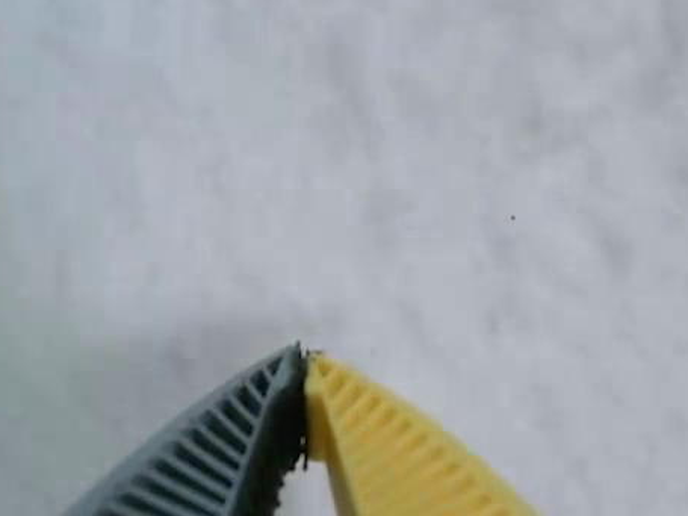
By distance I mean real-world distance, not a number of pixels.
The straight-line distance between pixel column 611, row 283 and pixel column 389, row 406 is 6.2cm.
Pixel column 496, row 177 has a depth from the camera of 15.1cm.
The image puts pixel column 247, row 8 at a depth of 16.1cm.
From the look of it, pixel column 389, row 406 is 11.3cm from the camera.
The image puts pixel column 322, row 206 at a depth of 15.2cm.
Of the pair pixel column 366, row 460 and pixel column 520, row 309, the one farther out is pixel column 520, row 309.
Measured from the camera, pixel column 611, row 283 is 14.6cm away.
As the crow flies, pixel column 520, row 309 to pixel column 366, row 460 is 5.9cm.
